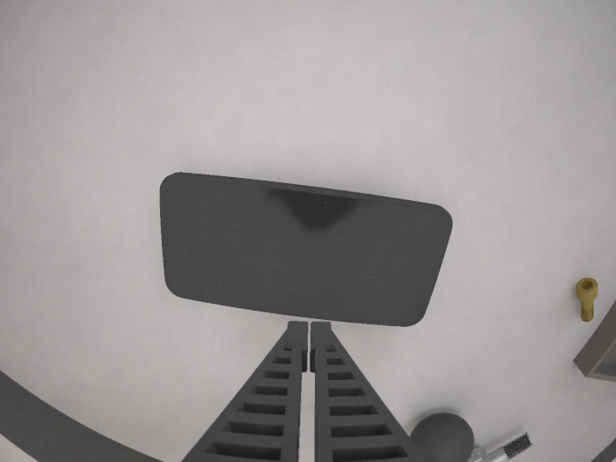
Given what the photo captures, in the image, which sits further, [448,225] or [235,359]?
[235,359]

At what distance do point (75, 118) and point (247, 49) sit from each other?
117mm

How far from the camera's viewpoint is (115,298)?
19.6cm

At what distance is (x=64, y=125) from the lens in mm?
153

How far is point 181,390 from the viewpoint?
0.23 m

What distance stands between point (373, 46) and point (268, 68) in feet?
0.17

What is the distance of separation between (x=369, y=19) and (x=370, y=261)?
126mm

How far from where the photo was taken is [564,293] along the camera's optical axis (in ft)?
0.59

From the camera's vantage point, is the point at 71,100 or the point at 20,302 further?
the point at 20,302

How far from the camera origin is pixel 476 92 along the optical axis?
139 millimetres

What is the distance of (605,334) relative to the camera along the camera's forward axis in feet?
0.59

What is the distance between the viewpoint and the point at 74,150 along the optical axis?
158 mm

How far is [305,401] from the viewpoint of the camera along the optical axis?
22.3cm

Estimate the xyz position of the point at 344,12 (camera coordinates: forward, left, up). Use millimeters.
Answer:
(129, -18, 107)

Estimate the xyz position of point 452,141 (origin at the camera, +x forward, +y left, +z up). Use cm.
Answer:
(15.0, -7.6, 4.7)

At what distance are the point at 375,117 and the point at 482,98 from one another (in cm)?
6.2
